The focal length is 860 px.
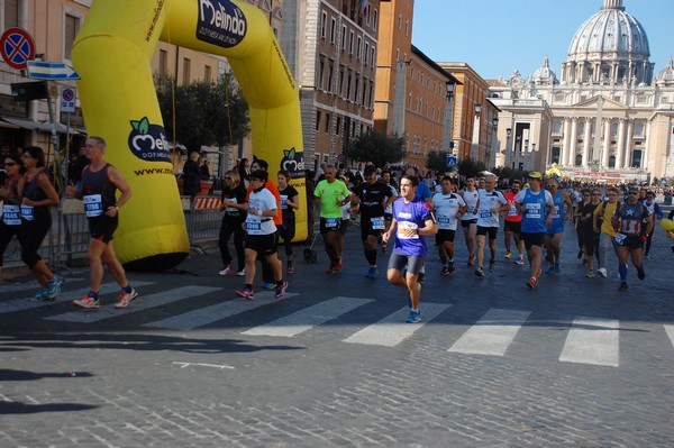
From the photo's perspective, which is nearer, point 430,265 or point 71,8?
point 430,265

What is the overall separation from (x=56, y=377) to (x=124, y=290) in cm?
323

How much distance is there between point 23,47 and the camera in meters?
13.0

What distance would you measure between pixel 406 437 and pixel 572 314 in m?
6.26

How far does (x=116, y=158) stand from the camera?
12227 millimetres

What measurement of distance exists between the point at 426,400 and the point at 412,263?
11.9ft

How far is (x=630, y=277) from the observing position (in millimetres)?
16266

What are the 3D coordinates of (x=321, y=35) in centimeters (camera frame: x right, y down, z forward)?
(-86, -1074, 4894)

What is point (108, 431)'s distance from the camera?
16.2 ft

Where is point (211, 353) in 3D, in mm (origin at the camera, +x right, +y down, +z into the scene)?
(-1053, 1086, 7227)

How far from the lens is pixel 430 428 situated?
5336 millimetres

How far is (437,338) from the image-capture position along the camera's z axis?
8.55m

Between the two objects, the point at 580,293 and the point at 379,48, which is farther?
the point at 379,48

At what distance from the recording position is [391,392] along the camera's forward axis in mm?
6211

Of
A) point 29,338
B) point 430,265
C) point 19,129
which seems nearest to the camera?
point 29,338

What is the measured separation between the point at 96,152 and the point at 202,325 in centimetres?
221

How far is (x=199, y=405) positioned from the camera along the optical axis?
5586 mm

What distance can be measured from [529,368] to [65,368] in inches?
149

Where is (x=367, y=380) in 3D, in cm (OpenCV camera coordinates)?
(24, 119, 655)

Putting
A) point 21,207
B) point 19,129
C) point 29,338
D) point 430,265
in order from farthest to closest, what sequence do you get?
point 19,129, point 430,265, point 21,207, point 29,338

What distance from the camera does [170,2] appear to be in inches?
530

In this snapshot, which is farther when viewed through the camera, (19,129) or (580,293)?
(19,129)

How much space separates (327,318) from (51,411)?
4412 millimetres
